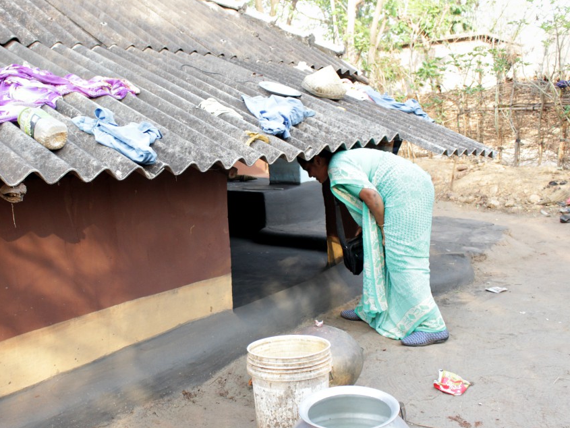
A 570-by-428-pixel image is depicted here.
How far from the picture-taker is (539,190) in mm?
11521

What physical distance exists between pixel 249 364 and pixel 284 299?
238cm

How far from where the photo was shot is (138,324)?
422 cm

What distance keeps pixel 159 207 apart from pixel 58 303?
3.35 feet

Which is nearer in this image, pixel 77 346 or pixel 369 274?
pixel 77 346

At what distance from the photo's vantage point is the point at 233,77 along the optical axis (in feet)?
19.1

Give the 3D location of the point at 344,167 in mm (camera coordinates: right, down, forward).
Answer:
(498, -387, 4742)

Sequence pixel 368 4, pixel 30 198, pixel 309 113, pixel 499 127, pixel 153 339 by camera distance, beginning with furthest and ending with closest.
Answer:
1. pixel 368 4
2. pixel 499 127
3. pixel 309 113
4. pixel 153 339
5. pixel 30 198

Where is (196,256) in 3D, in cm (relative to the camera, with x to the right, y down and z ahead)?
(-72, 35, 462)

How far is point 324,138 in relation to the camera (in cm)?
474

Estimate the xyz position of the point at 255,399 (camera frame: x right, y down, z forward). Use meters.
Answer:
(-0.16, 1.03, 3.15)

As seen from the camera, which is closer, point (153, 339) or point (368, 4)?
point (153, 339)

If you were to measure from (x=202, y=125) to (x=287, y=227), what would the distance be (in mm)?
4921

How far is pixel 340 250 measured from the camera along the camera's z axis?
21.8 ft

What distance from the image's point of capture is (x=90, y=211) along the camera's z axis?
152 inches

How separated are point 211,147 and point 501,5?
1752cm

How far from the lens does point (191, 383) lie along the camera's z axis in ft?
13.9

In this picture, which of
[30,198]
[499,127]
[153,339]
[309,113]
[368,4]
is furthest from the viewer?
[368,4]

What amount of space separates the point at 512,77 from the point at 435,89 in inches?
73.3

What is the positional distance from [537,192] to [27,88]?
10.3 m

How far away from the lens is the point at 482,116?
44.7 feet

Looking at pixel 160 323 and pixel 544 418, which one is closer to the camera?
pixel 544 418

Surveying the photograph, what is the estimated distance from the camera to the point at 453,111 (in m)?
14.2
